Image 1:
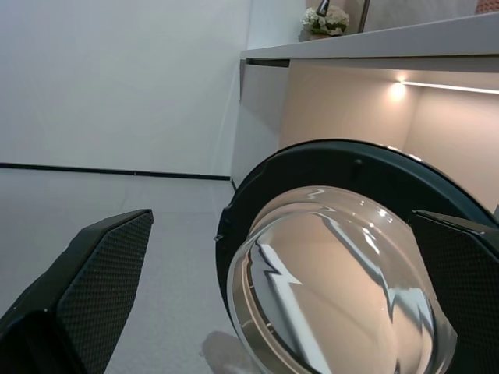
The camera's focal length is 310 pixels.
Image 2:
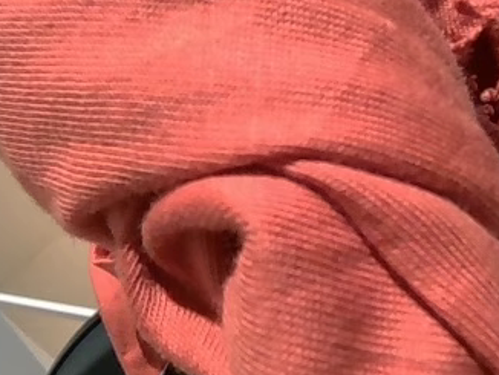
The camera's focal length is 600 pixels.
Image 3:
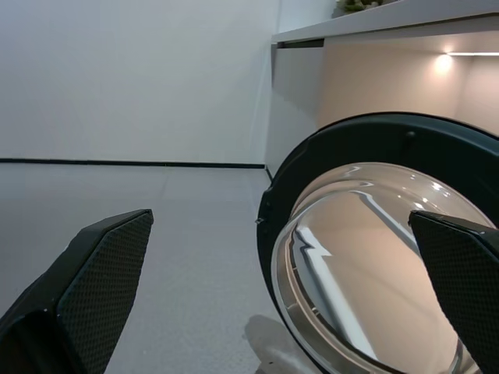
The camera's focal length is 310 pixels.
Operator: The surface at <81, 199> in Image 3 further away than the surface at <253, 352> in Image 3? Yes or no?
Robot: Yes.
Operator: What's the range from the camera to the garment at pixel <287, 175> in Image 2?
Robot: 6.3 centimeters.
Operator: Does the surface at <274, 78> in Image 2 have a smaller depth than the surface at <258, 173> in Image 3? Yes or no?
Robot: Yes.
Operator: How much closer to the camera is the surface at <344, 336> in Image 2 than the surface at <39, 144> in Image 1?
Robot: 134.9 centimeters.
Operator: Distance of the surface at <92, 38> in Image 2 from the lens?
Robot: 6.7 centimeters.
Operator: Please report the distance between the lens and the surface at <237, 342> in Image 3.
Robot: 71.3 centimeters.
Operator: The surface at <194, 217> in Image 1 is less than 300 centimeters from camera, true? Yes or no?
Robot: Yes.
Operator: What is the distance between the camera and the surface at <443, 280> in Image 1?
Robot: 9.6 centimeters.
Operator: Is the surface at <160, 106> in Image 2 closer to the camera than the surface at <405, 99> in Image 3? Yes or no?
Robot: Yes.
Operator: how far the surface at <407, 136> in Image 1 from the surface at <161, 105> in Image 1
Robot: 105.2 centimeters.
